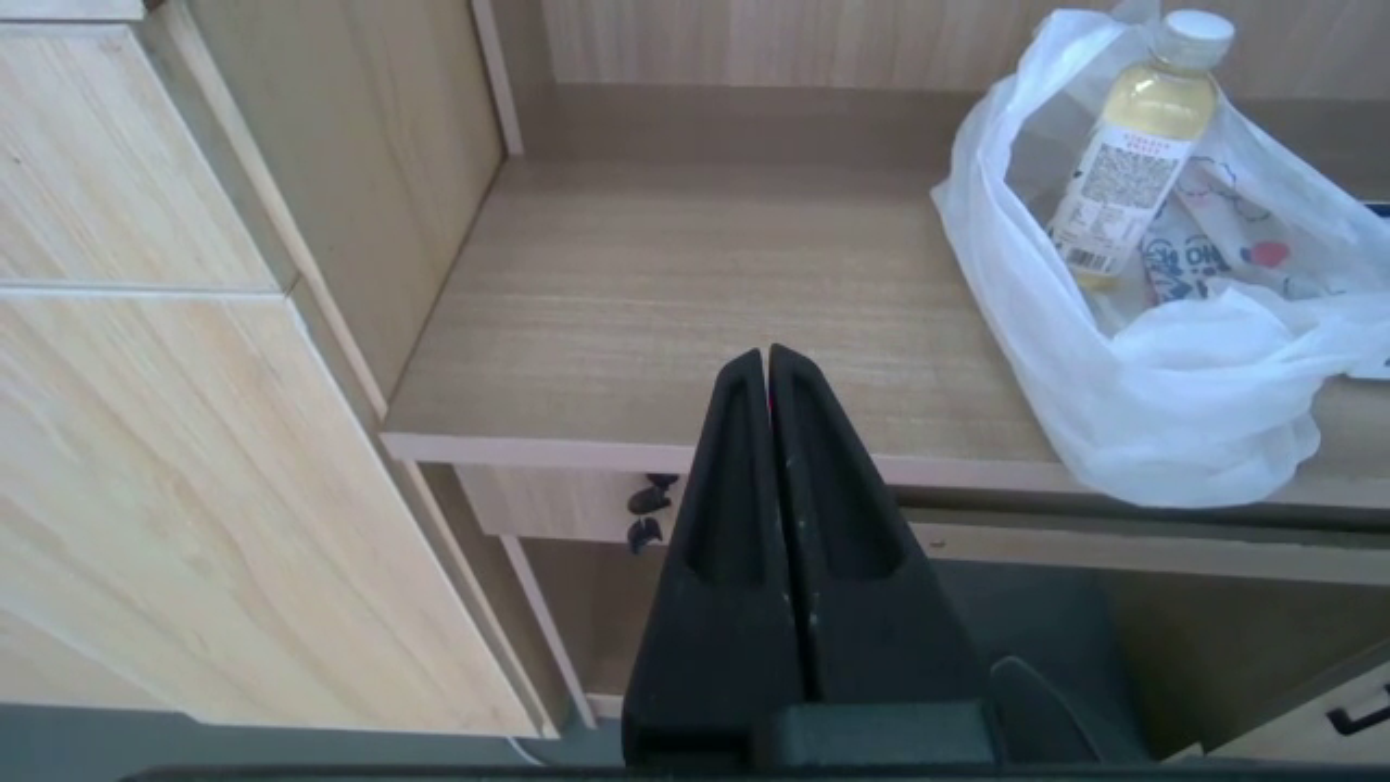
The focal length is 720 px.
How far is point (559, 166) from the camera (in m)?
0.622
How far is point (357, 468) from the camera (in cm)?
46.1
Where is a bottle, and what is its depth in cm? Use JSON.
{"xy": [1160, 105], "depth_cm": 43.1}
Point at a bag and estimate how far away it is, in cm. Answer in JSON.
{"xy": [1169, 387], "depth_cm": 34.2}
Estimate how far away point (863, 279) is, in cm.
52.8
